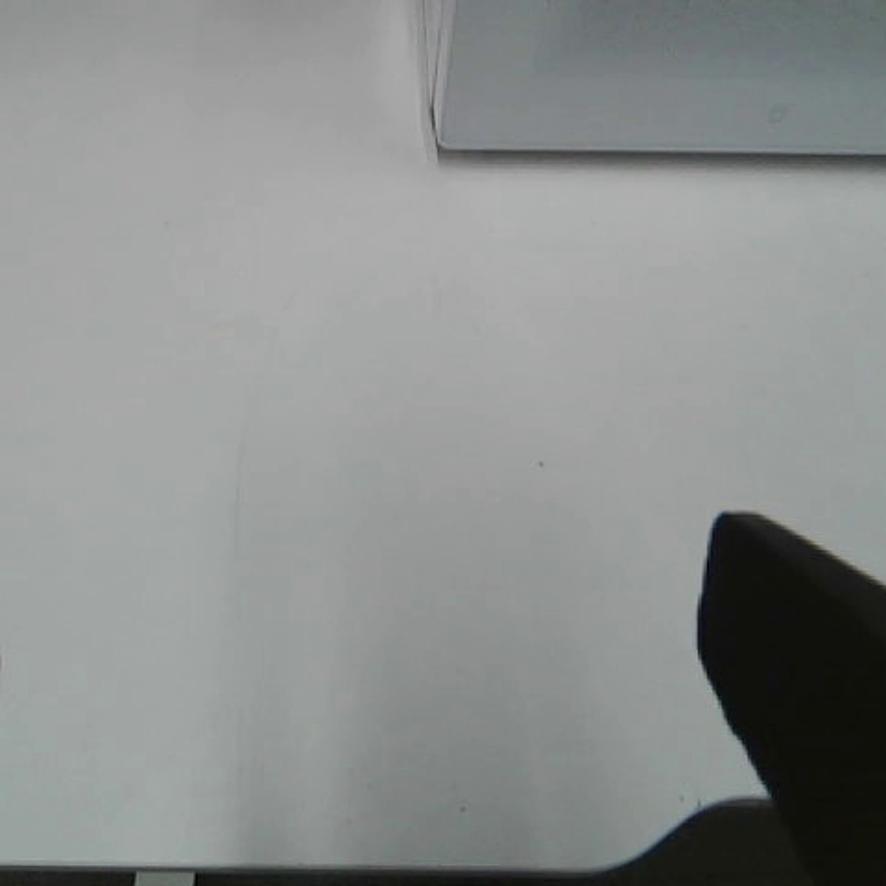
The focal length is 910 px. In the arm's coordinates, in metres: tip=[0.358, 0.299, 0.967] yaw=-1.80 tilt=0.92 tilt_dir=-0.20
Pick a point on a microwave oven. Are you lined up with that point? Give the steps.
Microwave oven: at (685, 76)
Spot straight below the gripper: (351, 848)
Error right in the picture ≈ 0.167 m
Error up in the picture ≈ 0.347 m
Picture right, in the arm's axes = (cos(yaw), sin(yaw)) = (cos(-1.80), sin(-1.80)) = (-0.227, -0.974)
Picture up, in the arm's axes = (-sin(yaw), cos(yaw)) = (0.974, -0.227)
Move = error right · picture right + error up · picture up = 0.167 · (-0.227, -0.974) + 0.347 · (0.974, -0.227) = (0.300, -0.241) m
Target = tip + move = (0.358, 0.299) + (0.300, -0.241) = (0.658, 0.058) m
Length of the move = √(0.300² + (-0.241)²) = 0.385 m
Lined up (within 0.02 m)? 0.385 ≥ 0.02, so no
